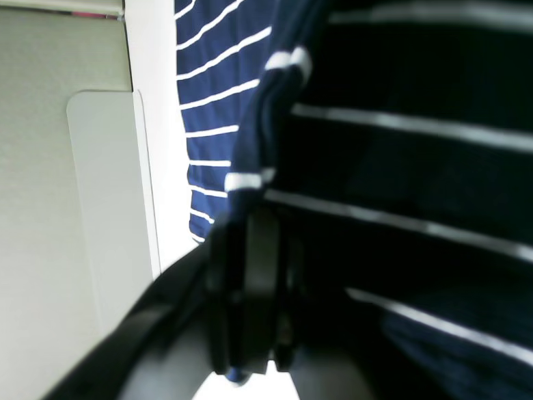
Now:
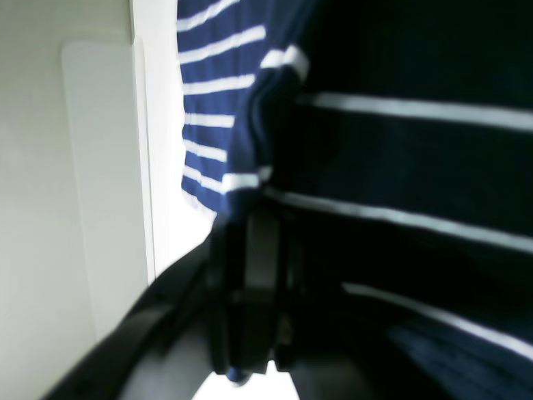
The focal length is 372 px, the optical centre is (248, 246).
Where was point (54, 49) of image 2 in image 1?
[60, 102]
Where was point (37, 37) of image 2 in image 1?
[44, 92]
